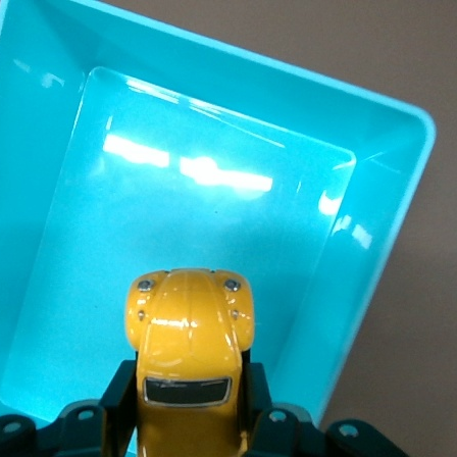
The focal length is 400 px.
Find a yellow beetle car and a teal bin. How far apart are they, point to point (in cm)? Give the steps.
Yellow beetle car: pixel (189, 323), depth: about 13.8 cm
Teal bin: pixel (137, 145), depth: about 31.8 cm
Difference in the image plane: about 12.2 cm
Depth difference = 31.8 - 13.8 = 18.0 cm
Total distance = sqrt(difference in the image plane^2 + depth difference^2) = sqrt(12.2^2 + 18.0^2) = 21.7 cm
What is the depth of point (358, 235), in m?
0.255
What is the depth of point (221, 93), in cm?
27.8
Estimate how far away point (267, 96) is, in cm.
25.1
